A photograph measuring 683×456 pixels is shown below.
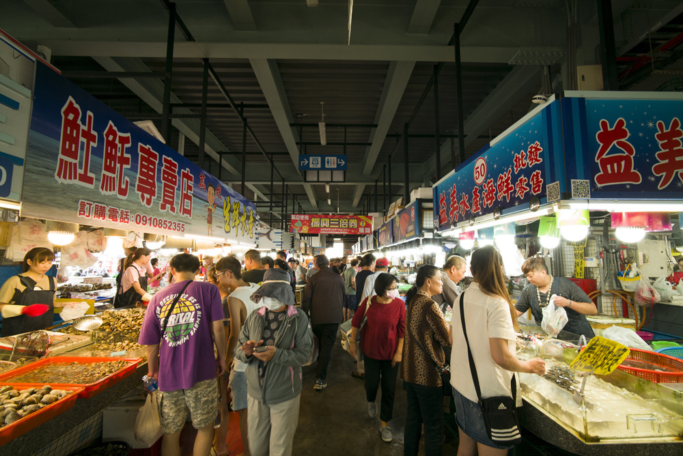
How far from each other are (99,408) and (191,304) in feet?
3.13

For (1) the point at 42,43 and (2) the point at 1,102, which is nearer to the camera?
(2) the point at 1,102

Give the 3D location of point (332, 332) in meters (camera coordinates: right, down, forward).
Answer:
(-0.15, 1.84, 5.23)

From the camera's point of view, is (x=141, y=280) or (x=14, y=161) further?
(x=141, y=280)

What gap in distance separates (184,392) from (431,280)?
251 centimetres

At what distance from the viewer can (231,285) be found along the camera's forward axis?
139 inches

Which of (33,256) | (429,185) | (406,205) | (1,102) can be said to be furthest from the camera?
(429,185)

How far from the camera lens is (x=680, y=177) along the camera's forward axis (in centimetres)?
212

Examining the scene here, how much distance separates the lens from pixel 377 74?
5.89 meters

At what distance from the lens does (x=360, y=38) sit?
426 cm

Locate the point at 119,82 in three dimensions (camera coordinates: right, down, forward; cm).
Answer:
(-471, -309, 634)

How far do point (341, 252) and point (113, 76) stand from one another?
18.4 metres

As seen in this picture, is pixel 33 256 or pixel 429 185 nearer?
pixel 33 256

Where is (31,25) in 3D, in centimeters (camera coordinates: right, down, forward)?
(-429, -281, 413)

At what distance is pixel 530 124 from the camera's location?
2.49 m

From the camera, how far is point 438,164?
19.7ft

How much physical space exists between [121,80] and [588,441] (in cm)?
815

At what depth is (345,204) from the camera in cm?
1892

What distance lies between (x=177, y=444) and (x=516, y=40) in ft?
20.8

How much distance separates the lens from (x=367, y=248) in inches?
645

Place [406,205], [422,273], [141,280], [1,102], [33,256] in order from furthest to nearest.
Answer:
[406,205] → [141,280] → [33,256] → [422,273] → [1,102]

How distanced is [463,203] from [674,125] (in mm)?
2071

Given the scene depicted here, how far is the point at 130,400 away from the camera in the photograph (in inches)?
122
